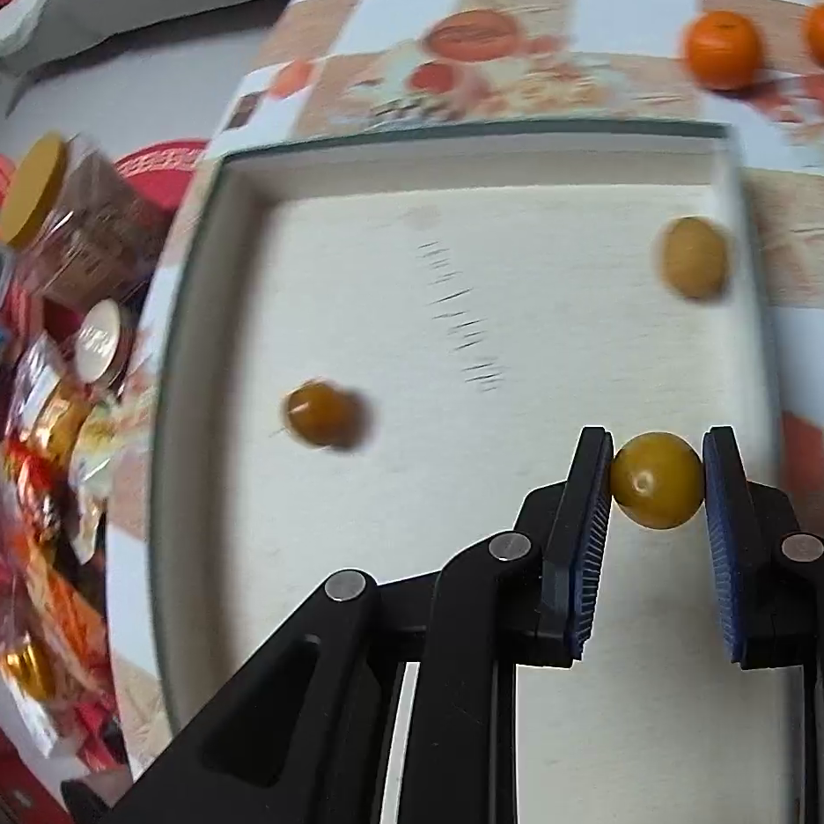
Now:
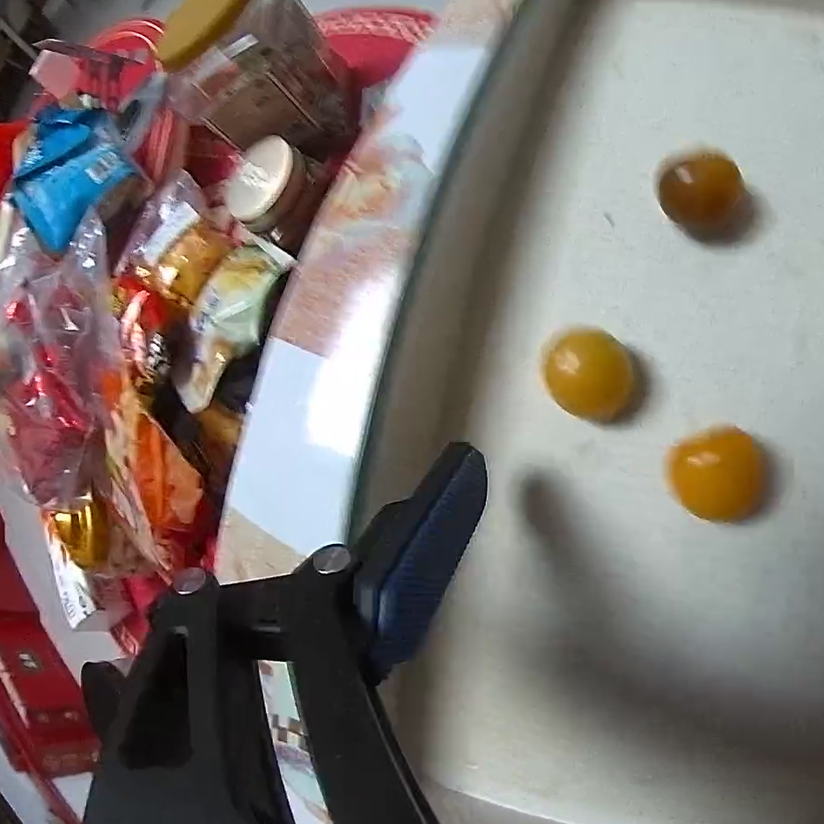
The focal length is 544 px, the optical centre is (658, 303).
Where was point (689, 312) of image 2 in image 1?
[332, 504]
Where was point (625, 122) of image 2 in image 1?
[283, 340]
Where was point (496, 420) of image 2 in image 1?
[236, 586]
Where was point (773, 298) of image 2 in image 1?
[387, 489]
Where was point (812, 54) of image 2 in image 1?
[431, 236]
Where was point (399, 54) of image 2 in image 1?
hidden
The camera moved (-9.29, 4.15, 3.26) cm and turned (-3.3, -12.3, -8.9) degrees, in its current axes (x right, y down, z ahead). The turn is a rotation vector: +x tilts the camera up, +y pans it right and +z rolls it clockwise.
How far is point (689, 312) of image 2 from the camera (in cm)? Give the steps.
In image 1: (332, 504)
Lens distortion: too large to triangulate
Estimated depth: about 14.4 cm
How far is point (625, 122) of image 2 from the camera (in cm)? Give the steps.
In image 1: (283, 340)
Lens distortion: too large to triangulate
Estimated depth: about 16.6 cm
